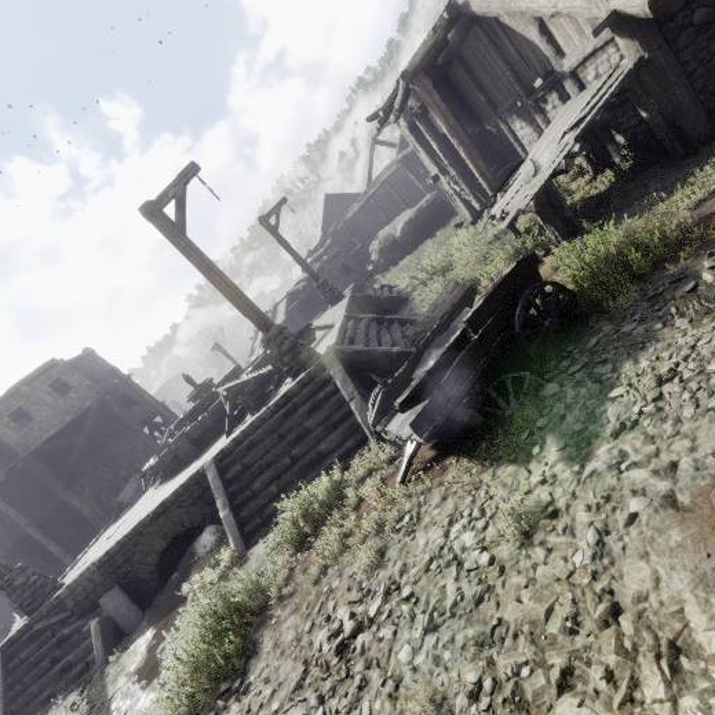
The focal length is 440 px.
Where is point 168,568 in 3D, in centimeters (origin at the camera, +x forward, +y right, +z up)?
(1130, -476, -535)

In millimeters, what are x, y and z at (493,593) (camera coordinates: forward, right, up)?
(3620, 1154, -1984)

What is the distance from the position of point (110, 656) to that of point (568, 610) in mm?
10226

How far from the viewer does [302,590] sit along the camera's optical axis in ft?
19.5

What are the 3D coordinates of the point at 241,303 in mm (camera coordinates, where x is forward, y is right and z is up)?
(9836, -2517, 1173)

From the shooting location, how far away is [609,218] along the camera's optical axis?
8.03 metres

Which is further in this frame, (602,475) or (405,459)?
(405,459)

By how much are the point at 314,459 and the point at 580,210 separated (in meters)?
7.86

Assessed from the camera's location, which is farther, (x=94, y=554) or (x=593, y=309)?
(x=94, y=554)

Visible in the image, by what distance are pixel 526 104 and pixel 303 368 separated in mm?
9658

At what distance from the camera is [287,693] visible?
15.0 ft

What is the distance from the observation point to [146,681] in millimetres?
7434

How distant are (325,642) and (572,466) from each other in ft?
10.5

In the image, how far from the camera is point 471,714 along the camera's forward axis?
2977 mm

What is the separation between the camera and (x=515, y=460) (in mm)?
4732

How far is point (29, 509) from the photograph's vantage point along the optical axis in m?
26.6

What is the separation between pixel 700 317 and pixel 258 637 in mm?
6466

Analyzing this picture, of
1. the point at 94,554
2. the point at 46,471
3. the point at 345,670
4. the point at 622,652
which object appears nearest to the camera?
the point at 622,652

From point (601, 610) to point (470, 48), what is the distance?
15.0 metres

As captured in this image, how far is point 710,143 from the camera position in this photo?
7.41 meters

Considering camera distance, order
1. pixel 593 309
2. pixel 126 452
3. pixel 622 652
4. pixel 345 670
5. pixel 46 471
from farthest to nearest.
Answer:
pixel 126 452, pixel 46 471, pixel 593 309, pixel 345 670, pixel 622 652

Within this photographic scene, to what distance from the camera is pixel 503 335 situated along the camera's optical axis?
6.01 m

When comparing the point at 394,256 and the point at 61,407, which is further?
the point at 394,256
